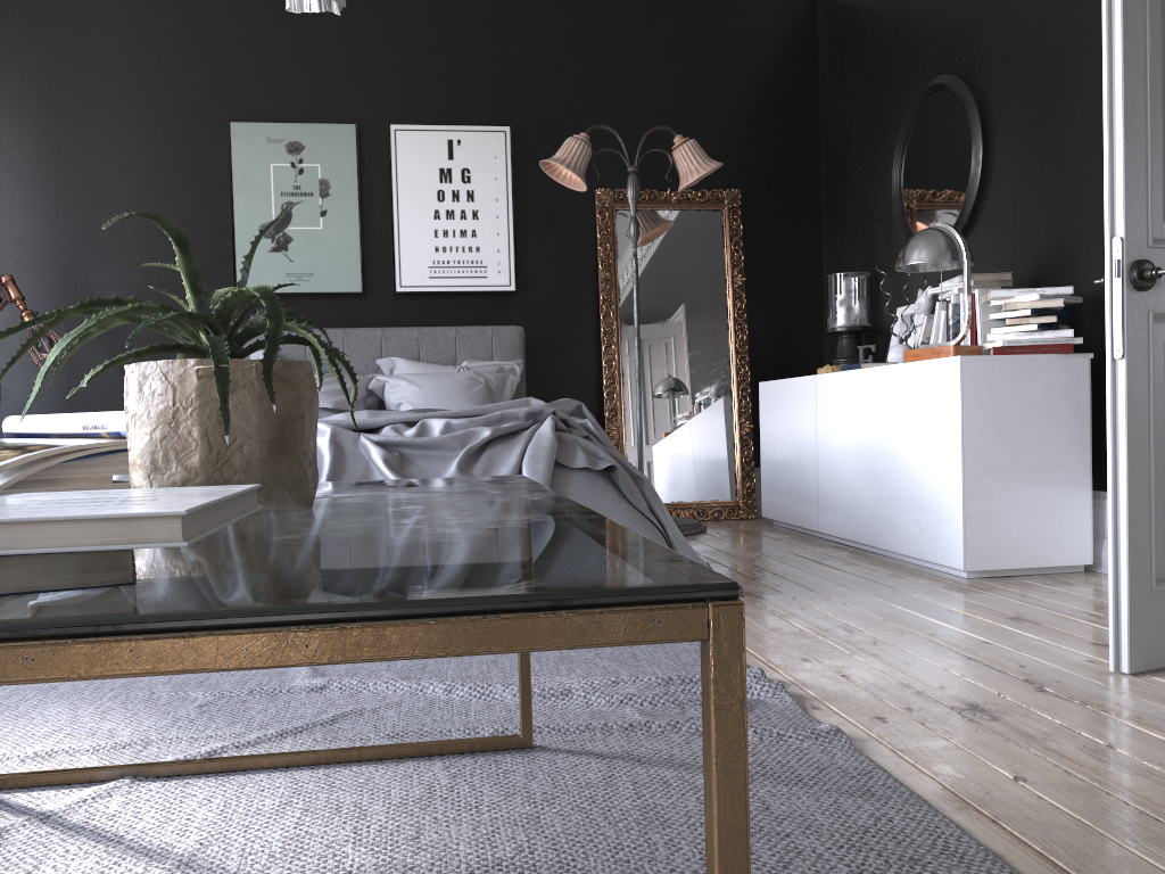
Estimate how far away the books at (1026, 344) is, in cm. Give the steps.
Endpoints: (983, 345), (1081, 344)
Actual size ≈ 39.7 cm
Size in the image = √((1081 - 983)² + (345 - 344)²) = 98 px
Focal length ≈ 1010 px
Depth = focal length · actual size / size in the image = 1010 · 39.7 / 98 = 409.2 cm
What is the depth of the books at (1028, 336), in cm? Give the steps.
Endpoints: (987, 338), (1074, 334)
Actual size ≈ 35.8 cm
Size in the image = √((1074 - 987)² + (338 - 334)²) = 87 px
Depth = focal length · actual size / size in the image = 1010 · 35.8 / 87 = 415.6 cm
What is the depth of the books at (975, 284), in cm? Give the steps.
Endpoints: (927, 288), (1011, 279)
Actual size ≈ 38.6 cm
Size in the image = √((1011 - 927)² + (288 - 279)²) = 84 px
Depth = focal length · actual size / size in the image = 1010 · 38.6 / 84 = 464.1 cm
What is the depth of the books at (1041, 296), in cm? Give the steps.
Endpoints: (991, 305), (1080, 296)
Actual size ≈ 36.6 cm
Size in the image = √((1080 - 991)² + (305 - 296)²) = 89 px
Depth = focal length · actual size / size in the image = 1010 · 36.6 / 89 = 415.3 cm
